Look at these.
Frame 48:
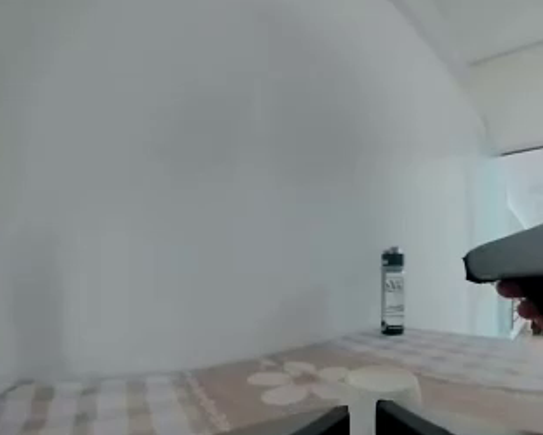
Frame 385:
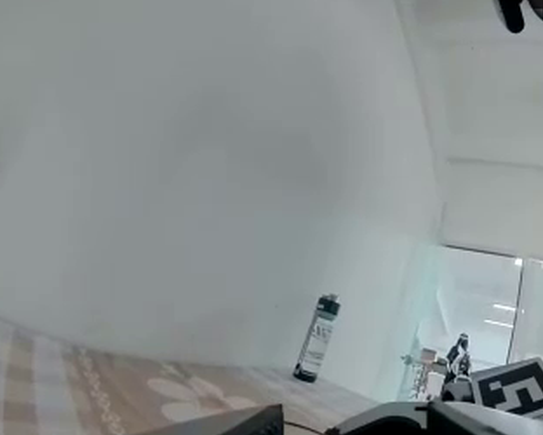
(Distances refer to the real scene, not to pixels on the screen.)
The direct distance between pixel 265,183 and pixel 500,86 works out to 222.3cm.
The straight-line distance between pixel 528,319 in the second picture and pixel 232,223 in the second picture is 305.3cm.
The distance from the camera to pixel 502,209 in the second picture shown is 189.6cm.
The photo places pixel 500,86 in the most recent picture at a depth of 153.8cm.
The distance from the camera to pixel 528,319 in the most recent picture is 169.9cm.
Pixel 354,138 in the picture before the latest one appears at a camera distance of 81.0cm.
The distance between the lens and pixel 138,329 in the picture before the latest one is 44.6cm.
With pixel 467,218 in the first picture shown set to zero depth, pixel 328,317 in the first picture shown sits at -58.5cm.
